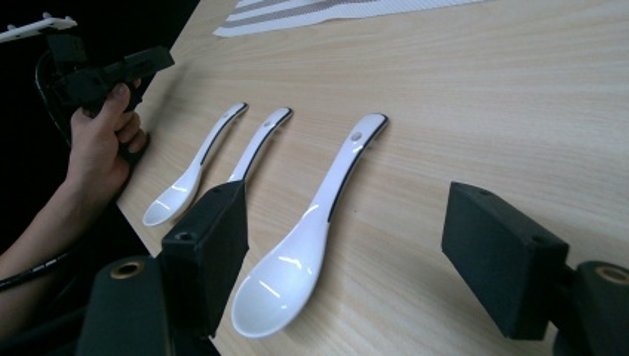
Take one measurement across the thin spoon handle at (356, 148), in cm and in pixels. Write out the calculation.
Actual span ≈ 6.4 cm
Endpoints: (319, 209), (377, 114)
Span in the image = √((377 − 319)² + (209 − 114)²) = 111 px
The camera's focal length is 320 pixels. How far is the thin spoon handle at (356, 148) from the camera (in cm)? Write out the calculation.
Depth = focal length × actual span ÷ span in the image = 320 × 6.4 ÷ 111 = 18.5 cm
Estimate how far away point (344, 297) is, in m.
0.15
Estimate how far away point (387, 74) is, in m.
0.20
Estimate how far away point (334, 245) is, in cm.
17.1
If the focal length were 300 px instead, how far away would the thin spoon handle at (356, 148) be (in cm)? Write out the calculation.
Depth = focal length × actual span ÷ span in the image = 300 × 6.4 ÷ 111 = 17.3 cm
